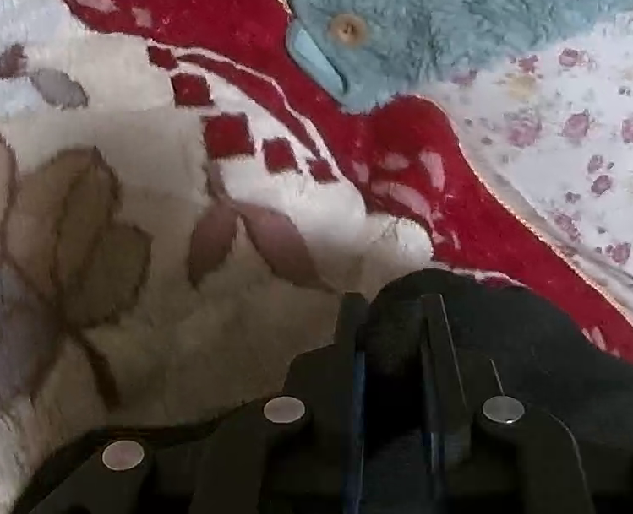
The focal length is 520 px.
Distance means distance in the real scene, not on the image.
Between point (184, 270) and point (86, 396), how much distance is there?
6.9cm

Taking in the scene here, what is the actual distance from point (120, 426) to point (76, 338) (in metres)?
0.04

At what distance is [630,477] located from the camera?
0.07 meters

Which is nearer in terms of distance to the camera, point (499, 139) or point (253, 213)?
point (253, 213)

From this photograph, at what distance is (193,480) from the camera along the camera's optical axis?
76 mm

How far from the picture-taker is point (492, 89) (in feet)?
1.20

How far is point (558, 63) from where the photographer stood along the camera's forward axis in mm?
351

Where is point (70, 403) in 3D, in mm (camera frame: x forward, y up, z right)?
(166, -53, -88)

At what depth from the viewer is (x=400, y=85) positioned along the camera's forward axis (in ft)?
1.14

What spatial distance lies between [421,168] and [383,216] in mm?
52

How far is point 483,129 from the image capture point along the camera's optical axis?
0.39 m

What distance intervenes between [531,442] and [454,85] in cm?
34.1

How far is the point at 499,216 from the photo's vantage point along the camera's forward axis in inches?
16.40

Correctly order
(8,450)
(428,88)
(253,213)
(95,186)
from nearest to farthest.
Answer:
(8,450) → (95,186) → (253,213) → (428,88)

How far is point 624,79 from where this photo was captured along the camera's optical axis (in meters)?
0.36

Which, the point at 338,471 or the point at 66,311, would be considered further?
the point at 66,311

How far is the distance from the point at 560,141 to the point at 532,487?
389mm

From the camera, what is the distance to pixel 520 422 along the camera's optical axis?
0.254ft

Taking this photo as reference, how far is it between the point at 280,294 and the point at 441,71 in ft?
0.65

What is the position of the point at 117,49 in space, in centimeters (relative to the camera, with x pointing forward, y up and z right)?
(23.7, 10.1, -10.4)

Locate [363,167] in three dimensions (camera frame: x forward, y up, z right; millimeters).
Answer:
(312, 54, 28)

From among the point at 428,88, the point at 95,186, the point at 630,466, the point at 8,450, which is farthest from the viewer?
the point at 428,88

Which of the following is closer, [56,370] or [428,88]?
[56,370]
